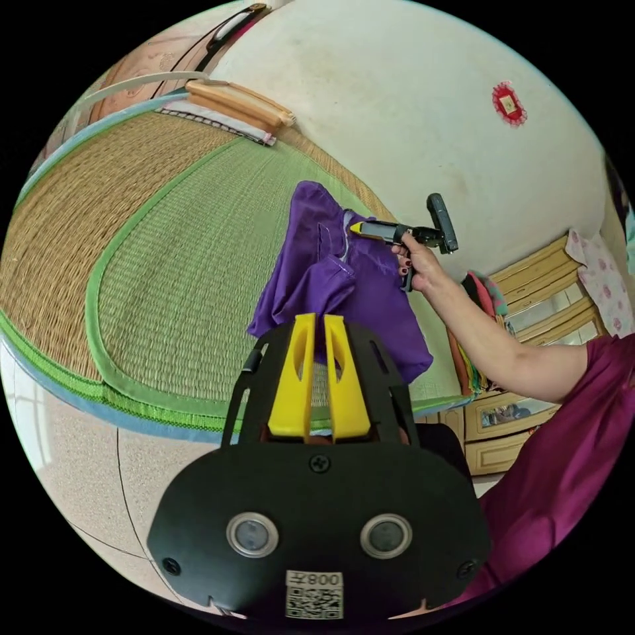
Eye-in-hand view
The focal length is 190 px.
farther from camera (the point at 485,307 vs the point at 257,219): The point at 485,307
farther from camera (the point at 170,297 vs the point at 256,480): The point at 170,297
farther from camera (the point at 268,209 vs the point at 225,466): The point at 268,209
